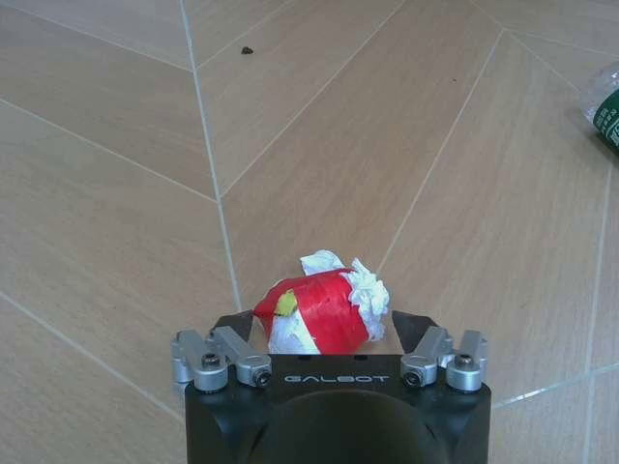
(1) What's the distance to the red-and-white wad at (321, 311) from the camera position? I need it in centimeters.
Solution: approximately 18.8 cm
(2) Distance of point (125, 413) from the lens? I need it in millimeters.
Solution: approximately 213 mm
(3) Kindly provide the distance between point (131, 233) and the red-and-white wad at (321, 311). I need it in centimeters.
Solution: approximately 17.6 cm
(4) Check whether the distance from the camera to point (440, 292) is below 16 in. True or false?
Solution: true
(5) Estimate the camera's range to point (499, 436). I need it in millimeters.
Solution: approximately 210 mm
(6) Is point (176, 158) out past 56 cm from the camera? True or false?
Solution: false
